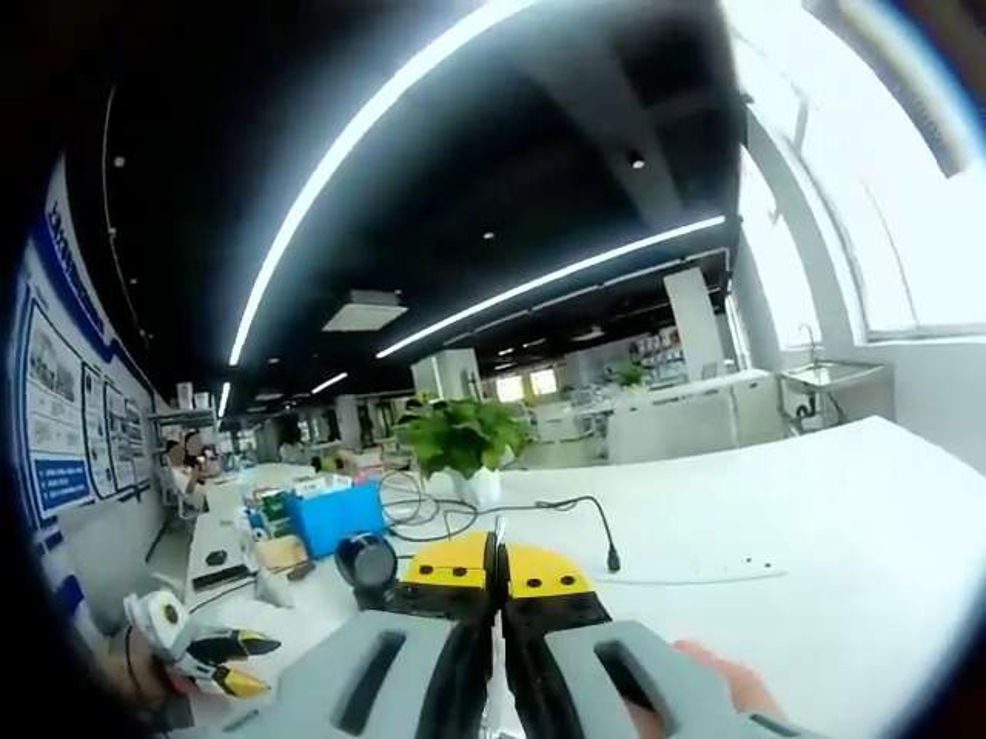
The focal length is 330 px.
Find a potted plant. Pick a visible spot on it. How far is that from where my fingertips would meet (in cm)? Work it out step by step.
Where the fingertips would meet: pixel (539, 514), depth ~ 12.8 cm
Potted plant: pixel (456, 438), depth ~ 84.9 cm
Ahead = object depth - fingertip depth = 84.9 - 12.8 = 72.1 cm
Right of the fingertips ~ -15.8 cm
Down from the fingertips ~ 9.6 cm
Distance = sqrt(ahead**2 + right**2 + down**2) = sqrt(72.1**2 + (-15.8)**2 + 9.6**2) = 74.4 cm
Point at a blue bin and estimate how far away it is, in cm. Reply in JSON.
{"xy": [324, 519], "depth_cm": 60.2}
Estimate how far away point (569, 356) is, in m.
5.009
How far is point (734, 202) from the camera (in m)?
2.769
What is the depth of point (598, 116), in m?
1.711
